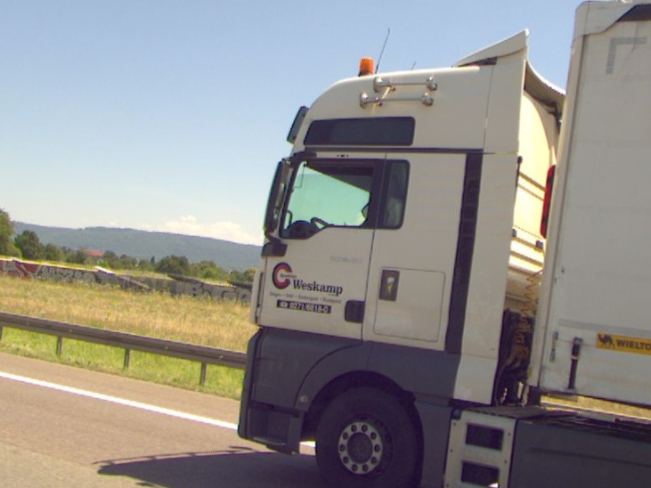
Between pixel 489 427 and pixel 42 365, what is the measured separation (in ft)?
39.3

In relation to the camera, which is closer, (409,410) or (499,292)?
(499,292)

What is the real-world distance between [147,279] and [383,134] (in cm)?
7407

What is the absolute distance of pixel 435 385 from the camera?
7.04m

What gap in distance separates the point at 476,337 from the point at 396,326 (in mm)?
711

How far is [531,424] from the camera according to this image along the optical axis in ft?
21.5

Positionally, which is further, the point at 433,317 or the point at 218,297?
the point at 218,297

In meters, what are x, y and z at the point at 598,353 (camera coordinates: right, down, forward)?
(2.30, 0.88, 7.28)

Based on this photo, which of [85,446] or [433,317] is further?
[85,446]

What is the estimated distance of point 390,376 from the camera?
285 inches

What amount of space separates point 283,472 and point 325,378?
1.42 meters

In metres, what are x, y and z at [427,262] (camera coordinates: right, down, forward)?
(0.85, 0.15, 7.24)

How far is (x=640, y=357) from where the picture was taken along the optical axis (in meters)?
6.19

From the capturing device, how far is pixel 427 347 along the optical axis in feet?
23.5

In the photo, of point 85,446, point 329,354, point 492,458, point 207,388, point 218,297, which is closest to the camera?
point 492,458

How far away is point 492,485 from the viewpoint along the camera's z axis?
6.70 metres

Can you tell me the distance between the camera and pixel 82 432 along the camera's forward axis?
944cm

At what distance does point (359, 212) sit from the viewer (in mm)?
7524

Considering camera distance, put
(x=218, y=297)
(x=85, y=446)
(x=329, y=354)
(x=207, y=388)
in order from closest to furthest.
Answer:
(x=329, y=354) → (x=85, y=446) → (x=207, y=388) → (x=218, y=297)

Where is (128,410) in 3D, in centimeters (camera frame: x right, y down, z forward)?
(-264, 215, 1176)

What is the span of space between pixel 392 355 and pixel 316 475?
1921 millimetres

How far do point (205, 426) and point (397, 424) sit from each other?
14.0 ft

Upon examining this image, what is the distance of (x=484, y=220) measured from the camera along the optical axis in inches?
277
